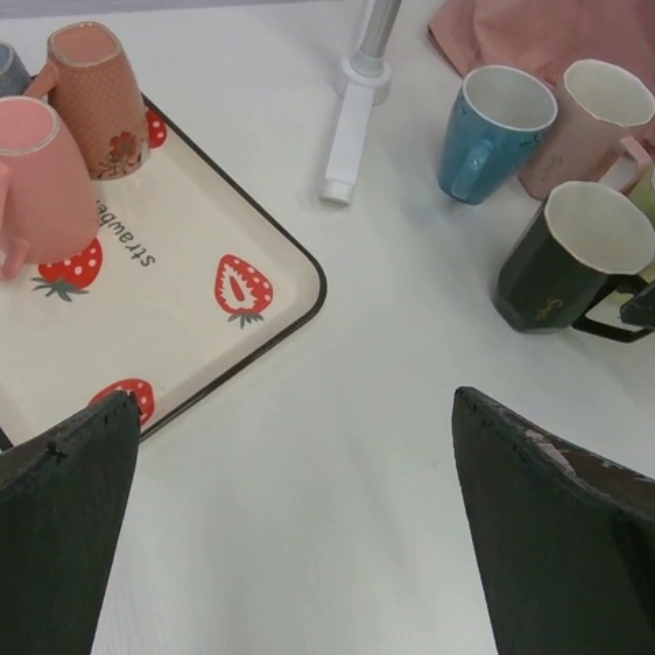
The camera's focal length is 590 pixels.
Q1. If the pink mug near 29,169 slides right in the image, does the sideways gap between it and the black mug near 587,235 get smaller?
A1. yes

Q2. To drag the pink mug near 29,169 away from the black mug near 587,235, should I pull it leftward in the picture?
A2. yes

